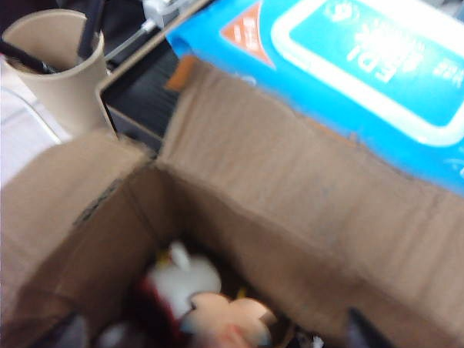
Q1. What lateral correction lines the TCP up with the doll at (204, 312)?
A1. Maybe 2.2 cm to the left.

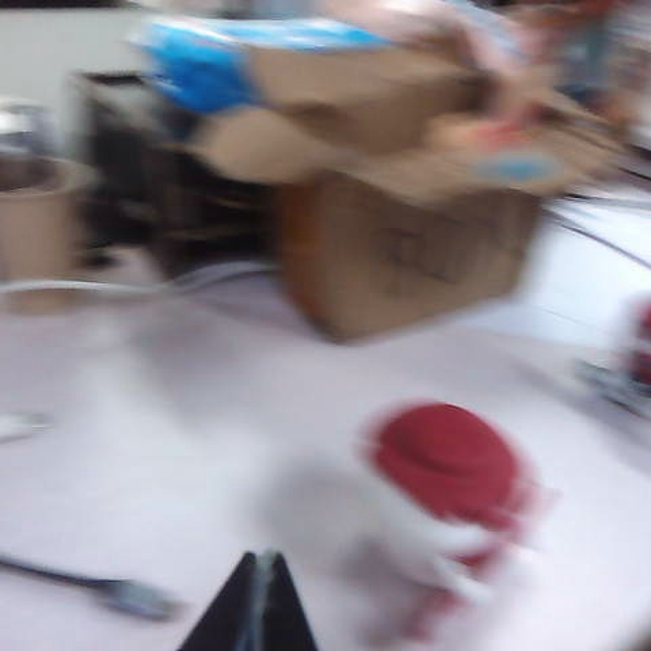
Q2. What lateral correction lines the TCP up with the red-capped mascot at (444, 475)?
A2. Maybe 5.3 cm to the right.

